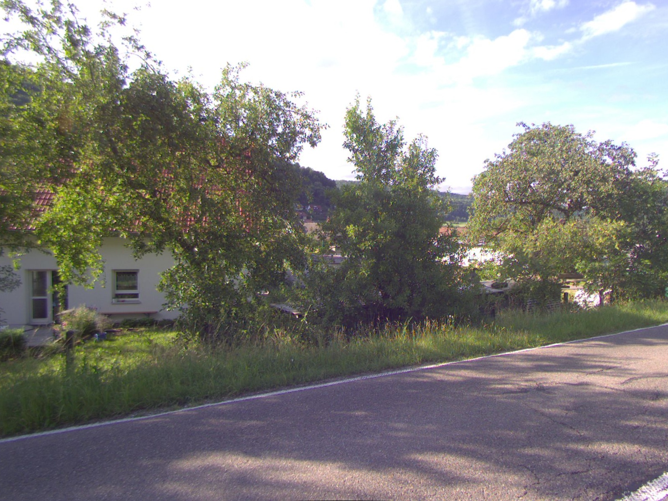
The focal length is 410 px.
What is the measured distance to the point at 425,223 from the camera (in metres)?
8.65

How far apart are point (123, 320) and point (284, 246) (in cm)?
856

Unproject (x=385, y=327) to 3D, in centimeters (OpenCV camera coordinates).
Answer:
(115, 163, 906)

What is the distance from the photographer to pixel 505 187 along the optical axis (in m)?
16.1

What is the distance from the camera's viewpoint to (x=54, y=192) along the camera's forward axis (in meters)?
9.50

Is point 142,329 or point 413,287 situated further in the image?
point 142,329

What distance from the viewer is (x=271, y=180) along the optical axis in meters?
12.4

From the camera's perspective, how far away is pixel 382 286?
27.1 feet

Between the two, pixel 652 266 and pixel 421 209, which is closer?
pixel 421 209

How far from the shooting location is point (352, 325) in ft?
28.4

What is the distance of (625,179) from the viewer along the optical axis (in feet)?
51.6

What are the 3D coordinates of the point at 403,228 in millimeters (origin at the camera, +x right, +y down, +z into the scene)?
(1733, -521, 10252)

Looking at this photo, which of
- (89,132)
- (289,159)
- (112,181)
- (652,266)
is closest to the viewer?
(89,132)

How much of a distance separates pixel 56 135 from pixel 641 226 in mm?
18448

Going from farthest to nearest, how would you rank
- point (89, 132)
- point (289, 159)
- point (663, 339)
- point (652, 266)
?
point (652, 266) > point (289, 159) > point (89, 132) > point (663, 339)

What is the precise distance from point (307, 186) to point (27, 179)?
7122mm

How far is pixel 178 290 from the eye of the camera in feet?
27.8

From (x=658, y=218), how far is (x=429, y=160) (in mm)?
10883

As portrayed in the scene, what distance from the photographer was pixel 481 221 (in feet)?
57.4

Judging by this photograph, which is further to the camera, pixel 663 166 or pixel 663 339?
pixel 663 166

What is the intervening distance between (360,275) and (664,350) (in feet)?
16.9

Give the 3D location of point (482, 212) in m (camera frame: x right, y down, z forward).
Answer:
(5.95, -1.44, 16.28)

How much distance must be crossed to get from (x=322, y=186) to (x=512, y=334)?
4.92m
